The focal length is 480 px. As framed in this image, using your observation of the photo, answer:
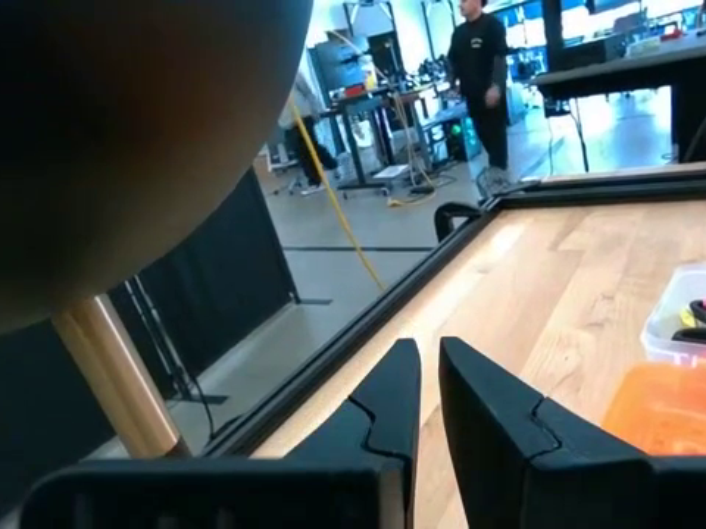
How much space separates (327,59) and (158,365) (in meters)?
3.323

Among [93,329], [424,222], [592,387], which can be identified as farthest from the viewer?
[424,222]

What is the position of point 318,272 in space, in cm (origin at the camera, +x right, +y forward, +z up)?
(-22.3, 318.0, -5.4)

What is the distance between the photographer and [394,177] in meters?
4.463

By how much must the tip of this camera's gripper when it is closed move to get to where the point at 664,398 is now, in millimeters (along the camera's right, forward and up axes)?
(178, 175, -64)

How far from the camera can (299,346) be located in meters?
2.310

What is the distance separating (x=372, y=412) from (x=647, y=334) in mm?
301

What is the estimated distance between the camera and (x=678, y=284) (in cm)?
38.9

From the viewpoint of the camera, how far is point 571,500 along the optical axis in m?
0.046

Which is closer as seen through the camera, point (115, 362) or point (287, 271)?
point (115, 362)

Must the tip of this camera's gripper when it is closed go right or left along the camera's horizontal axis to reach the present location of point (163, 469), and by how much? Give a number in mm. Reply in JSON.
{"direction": "left", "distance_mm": 30}

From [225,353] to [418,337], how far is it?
7.111ft

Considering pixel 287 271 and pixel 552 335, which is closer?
pixel 552 335

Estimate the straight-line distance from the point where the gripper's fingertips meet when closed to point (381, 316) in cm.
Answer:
40.4

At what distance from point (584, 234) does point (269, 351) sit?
193.8 centimetres

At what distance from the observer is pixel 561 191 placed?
71.0 centimetres

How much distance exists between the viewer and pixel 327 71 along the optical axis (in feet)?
14.690

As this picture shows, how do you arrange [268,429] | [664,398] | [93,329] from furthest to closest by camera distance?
[268,429], [664,398], [93,329]

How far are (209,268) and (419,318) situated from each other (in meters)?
2.078

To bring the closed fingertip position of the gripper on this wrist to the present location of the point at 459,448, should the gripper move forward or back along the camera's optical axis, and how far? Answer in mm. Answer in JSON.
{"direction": "back", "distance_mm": 22}

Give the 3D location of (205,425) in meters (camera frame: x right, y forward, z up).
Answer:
(-0.595, 1.953, -0.653)

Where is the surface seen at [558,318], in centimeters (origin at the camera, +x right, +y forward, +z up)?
(18.9, 42.8, -5.0)

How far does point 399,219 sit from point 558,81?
2608 millimetres

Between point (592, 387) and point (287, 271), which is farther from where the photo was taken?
point (287, 271)

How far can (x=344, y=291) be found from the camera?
2.747m

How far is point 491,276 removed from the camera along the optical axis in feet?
1.778

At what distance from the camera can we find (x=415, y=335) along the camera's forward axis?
1.542 feet
